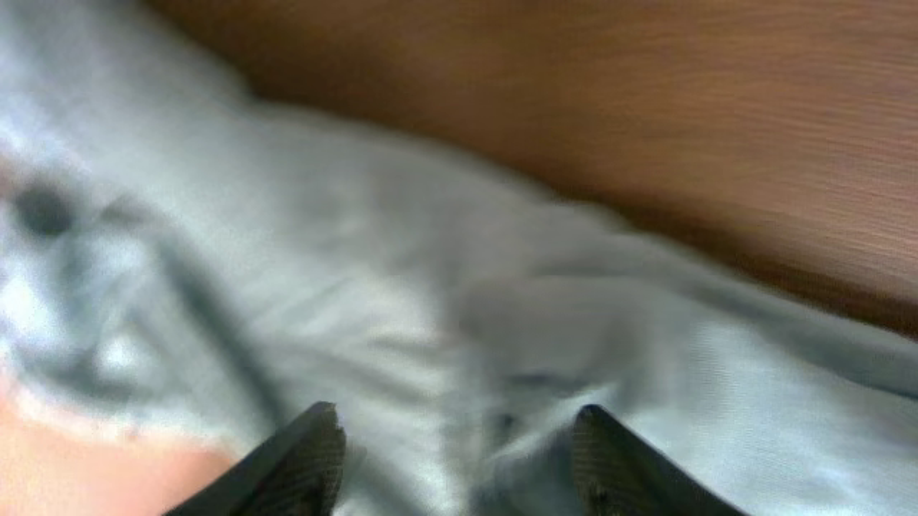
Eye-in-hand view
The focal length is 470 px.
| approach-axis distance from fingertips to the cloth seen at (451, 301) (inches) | 2.1 |
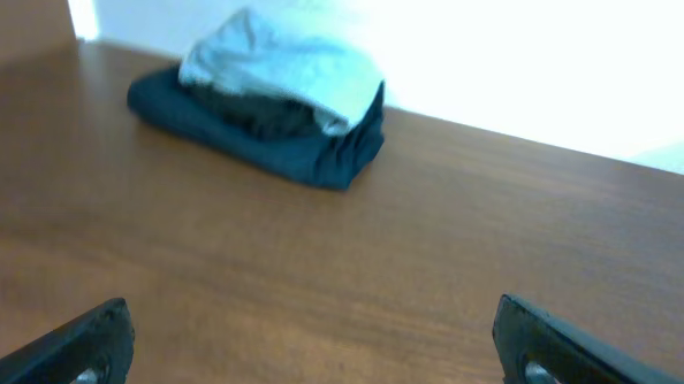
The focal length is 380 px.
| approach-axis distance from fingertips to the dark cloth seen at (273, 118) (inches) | 12.2 |
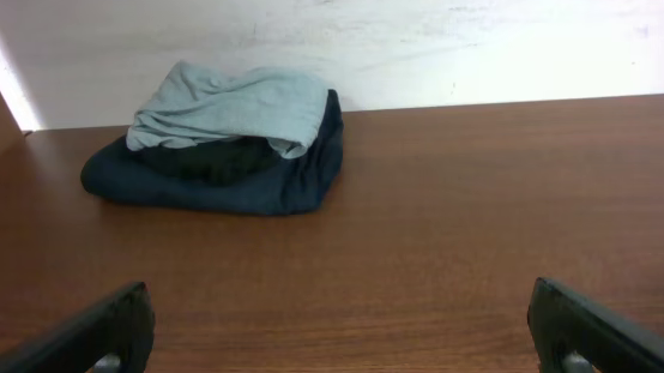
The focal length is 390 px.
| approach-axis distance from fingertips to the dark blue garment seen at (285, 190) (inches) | 10.8 |
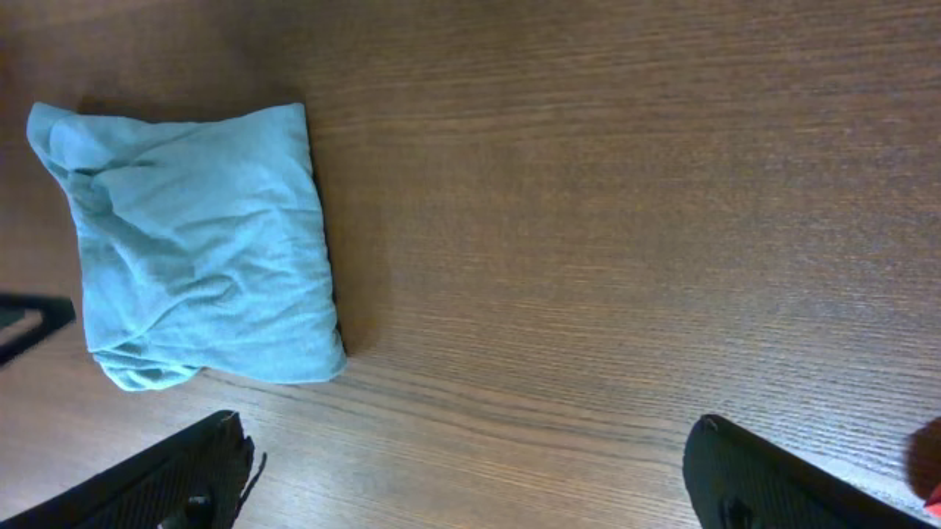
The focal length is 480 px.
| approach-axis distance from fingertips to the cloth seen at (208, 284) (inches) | 7.2 |
